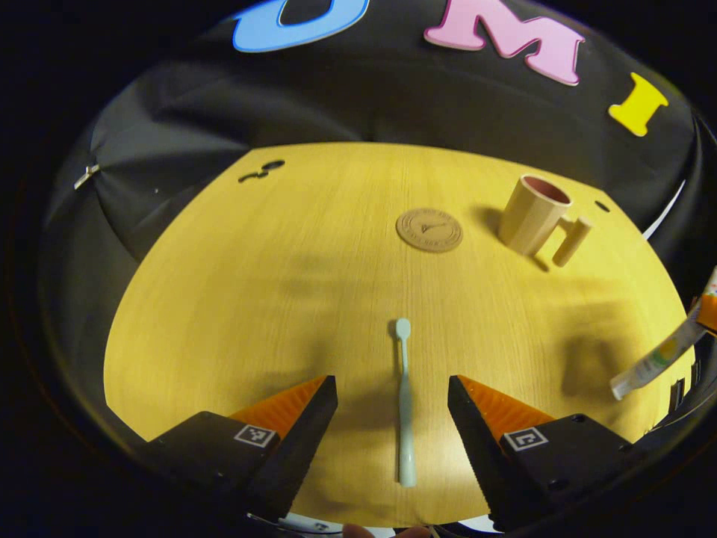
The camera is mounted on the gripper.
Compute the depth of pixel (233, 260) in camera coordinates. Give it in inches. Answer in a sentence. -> Pixel (233, 260) sits about 11.7 inches away.
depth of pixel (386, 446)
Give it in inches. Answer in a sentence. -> That's 5.6 inches.
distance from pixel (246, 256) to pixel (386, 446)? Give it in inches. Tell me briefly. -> Roughly 11.5 inches.
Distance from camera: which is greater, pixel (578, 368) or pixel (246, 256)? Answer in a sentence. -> That's pixel (246, 256).
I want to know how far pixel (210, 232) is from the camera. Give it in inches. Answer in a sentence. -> Its depth is about 13.6 inches.
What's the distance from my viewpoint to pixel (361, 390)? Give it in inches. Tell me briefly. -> About 7.1 inches.
